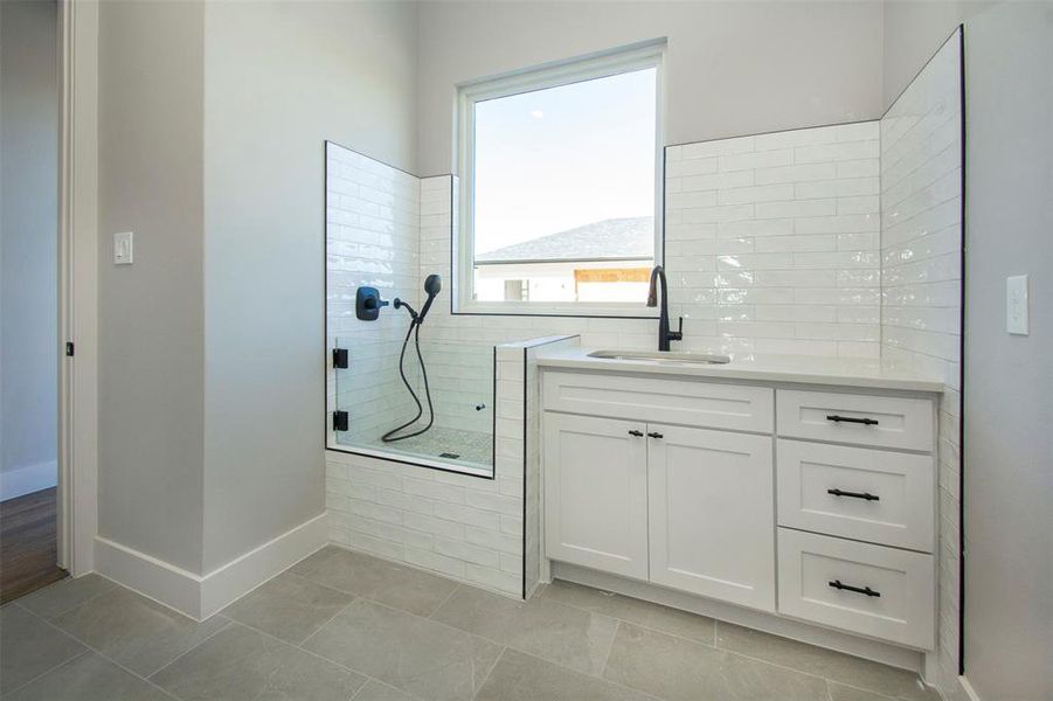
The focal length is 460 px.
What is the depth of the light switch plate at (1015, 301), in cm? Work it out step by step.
Edges: (1017, 275), (1017, 335)
True span ≈ 13.8 cm
Span in pixels = 335 − 275 = 60 px
Depth = focal length × true span / span in pixels = 460 × 13.8 / 60 = 105.8 cm
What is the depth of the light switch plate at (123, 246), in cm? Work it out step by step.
Edges: (123, 231), (123, 265)
True span ≈ 13.1 cm
Span in pixels = 265 − 231 = 34 px
Depth = focal length × true span / span in pixels = 460 × 13.1 / 34 = 177.2 cm
